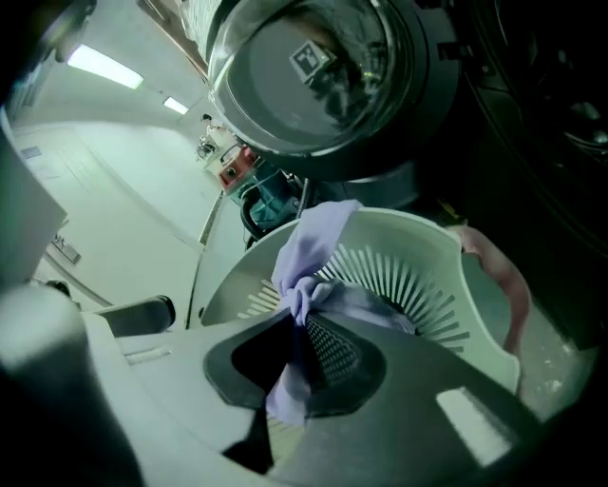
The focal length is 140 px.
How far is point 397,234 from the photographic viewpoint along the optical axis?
130 millimetres

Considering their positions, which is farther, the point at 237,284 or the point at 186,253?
the point at 186,253

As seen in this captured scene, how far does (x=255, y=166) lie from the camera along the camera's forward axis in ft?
1.81

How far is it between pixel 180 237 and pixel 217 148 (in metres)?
2.33

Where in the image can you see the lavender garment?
[309, 251]

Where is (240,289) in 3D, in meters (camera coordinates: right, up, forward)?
(-0.110, -0.087, 0.241)

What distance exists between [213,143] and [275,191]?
10.054 feet

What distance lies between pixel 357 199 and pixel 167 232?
1.62m

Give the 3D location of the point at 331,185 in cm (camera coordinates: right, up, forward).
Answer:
(10.1, 19.2, 47.2)

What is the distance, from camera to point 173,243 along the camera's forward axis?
1.09m

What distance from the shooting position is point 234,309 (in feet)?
0.78

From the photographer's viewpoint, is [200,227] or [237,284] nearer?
[237,284]

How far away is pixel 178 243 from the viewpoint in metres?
1.16

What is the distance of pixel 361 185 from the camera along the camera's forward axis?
0.37m

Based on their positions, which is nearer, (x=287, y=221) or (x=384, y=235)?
(x=384, y=235)

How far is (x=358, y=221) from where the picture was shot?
5.90 inches

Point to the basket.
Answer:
[447, 276]

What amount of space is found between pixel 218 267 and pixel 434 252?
47.13 inches

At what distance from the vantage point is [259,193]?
1.988ft
